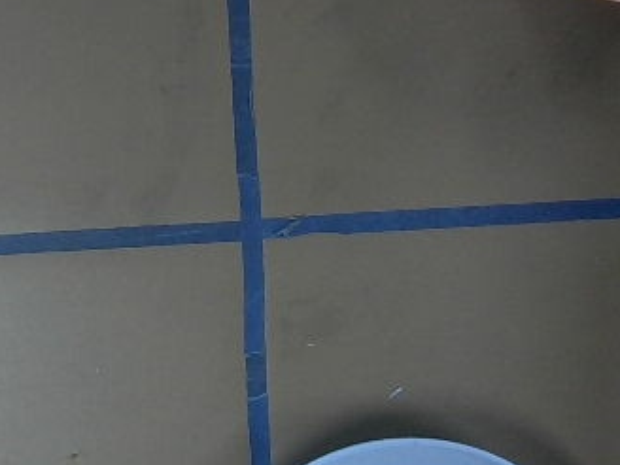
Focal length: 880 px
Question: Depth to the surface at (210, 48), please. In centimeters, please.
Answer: Its depth is about 40.7 centimetres.

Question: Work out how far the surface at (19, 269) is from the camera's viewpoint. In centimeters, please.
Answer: 41.0 centimetres.

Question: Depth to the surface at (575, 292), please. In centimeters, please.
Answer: I'd say 44.7 centimetres.

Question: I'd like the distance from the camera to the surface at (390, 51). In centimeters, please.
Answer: Roughly 41.8 centimetres from the viewpoint.

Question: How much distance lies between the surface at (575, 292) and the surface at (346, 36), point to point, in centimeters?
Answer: I'd say 16.7 centimetres.

